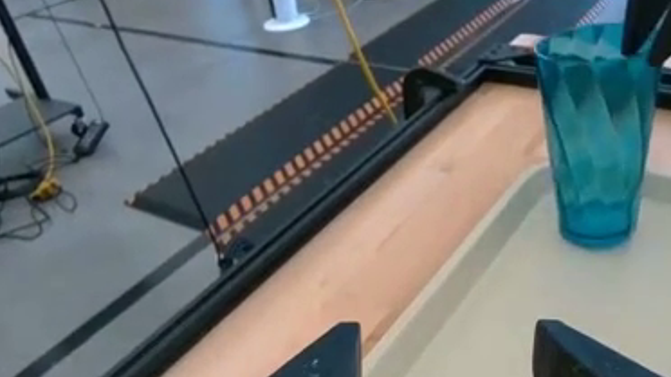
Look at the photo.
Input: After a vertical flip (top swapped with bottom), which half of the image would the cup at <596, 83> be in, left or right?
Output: right
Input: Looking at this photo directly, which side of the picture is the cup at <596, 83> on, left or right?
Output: right
